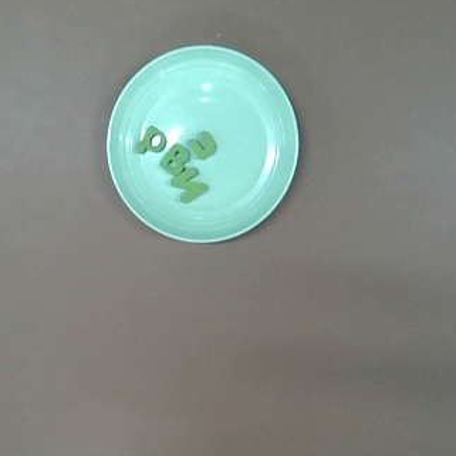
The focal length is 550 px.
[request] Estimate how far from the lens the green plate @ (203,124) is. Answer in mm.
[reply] 585 millimeters
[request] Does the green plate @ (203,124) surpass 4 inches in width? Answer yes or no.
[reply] Yes
